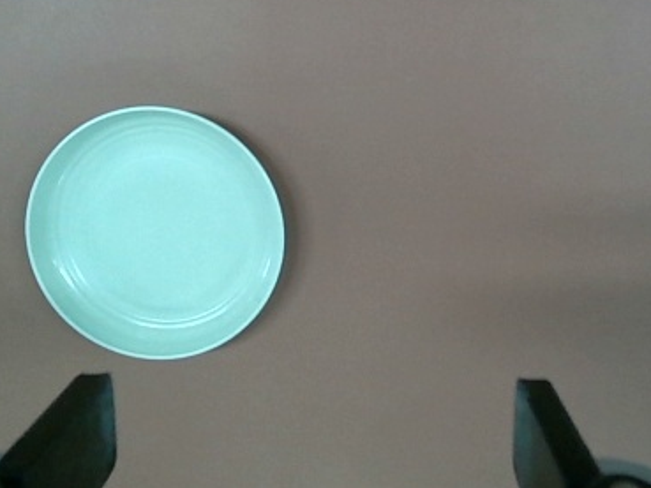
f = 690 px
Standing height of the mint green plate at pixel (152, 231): 2.0 cm
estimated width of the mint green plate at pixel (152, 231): 19.9 cm
